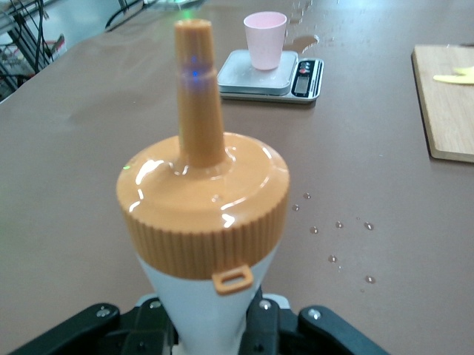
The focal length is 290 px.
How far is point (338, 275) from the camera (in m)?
0.321
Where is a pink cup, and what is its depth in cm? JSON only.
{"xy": [265, 26], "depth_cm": 52.9}
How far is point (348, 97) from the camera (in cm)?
53.9
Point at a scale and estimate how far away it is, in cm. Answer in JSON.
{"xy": [293, 83], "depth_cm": 54.9}
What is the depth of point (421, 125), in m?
0.468
